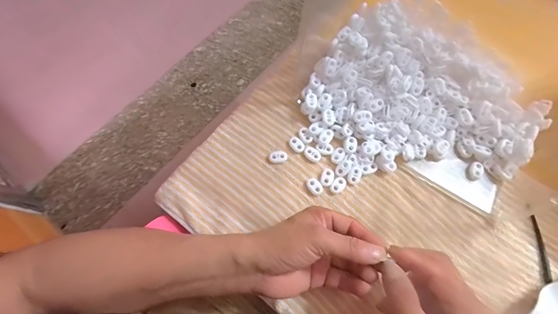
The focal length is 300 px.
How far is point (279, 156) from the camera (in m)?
0.380
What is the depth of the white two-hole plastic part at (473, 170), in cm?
36.8
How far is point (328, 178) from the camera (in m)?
0.370
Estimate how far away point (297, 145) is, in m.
0.385
